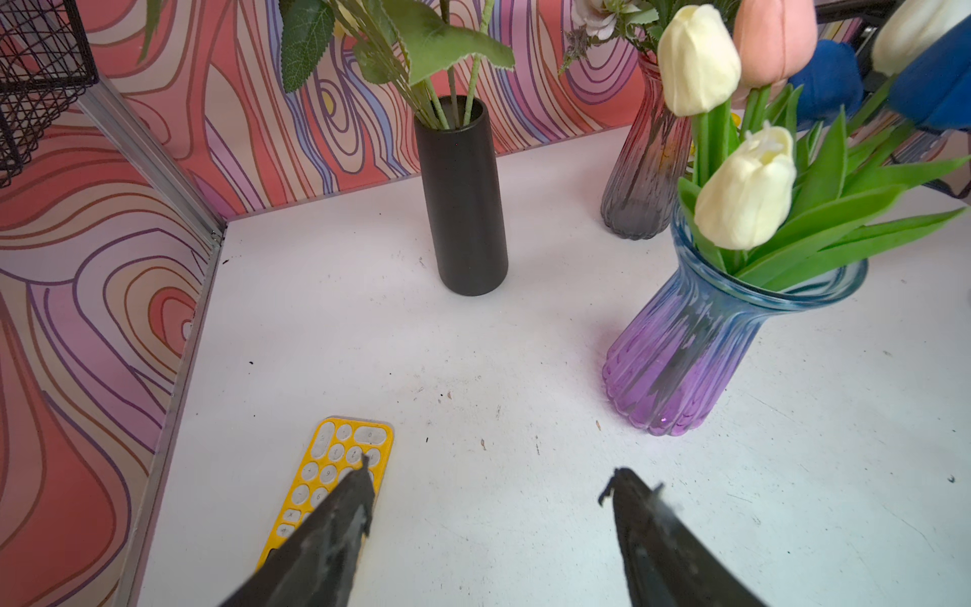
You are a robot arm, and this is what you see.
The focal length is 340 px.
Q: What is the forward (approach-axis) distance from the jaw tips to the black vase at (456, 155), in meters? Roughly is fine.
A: 0.27 m in the pointing direction.
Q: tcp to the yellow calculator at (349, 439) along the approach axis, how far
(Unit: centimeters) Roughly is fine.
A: Something like 19 cm.
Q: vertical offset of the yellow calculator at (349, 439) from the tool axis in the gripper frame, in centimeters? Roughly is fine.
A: The gripper should go 20 cm down.
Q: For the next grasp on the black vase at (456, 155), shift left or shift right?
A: The answer is left.
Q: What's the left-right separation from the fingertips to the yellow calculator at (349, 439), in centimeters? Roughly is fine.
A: Looks like 15 cm left.
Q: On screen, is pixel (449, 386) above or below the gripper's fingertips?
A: In the photo, pixel (449, 386) is above the gripper's fingertips.
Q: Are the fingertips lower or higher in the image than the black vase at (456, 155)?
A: The fingertips are lower in the image.
